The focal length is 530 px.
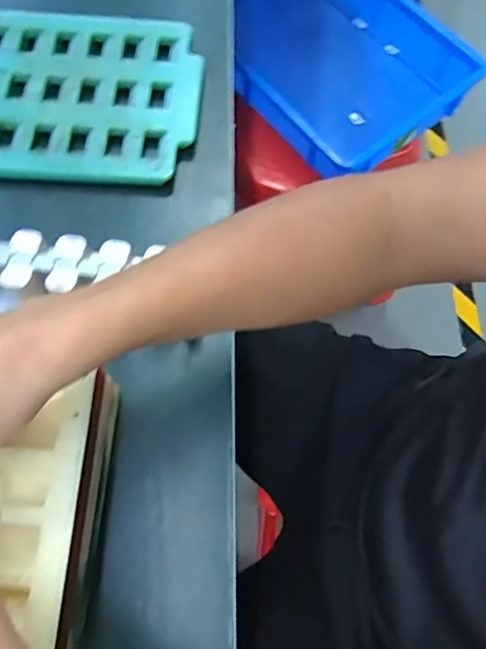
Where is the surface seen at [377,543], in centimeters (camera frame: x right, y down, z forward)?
(10.4, 17.0, 40.3)

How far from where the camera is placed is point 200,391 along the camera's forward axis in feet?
1.357

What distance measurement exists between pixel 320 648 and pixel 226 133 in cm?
46.3

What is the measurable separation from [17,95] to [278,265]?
357mm

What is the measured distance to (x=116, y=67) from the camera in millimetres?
501

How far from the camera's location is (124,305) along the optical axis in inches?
10.42

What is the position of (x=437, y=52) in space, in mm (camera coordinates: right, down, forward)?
(294, -410, 805)

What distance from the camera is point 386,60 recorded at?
2.862 feet

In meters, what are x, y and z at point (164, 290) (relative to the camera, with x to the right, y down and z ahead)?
(-0.039, -0.017, 0.268)

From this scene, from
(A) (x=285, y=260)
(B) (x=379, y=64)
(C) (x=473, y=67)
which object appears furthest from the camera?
(B) (x=379, y=64)

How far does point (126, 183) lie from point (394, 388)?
0.310m

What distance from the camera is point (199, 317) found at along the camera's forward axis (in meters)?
0.281

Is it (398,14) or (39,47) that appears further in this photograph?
(398,14)

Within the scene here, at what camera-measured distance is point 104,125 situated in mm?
480

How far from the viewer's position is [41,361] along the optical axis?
252mm

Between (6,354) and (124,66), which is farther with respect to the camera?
(124,66)

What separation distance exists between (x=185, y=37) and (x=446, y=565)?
50.3 centimetres

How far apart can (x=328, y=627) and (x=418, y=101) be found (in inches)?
29.26

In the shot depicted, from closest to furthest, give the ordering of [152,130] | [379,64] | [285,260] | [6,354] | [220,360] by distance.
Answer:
[6,354]
[285,260]
[220,360]
[152,130]
[379,64]

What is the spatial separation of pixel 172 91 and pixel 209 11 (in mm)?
212

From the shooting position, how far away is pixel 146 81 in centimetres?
49.5

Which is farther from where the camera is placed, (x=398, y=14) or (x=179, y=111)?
(x=398, y=14)

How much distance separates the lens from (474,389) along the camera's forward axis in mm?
369
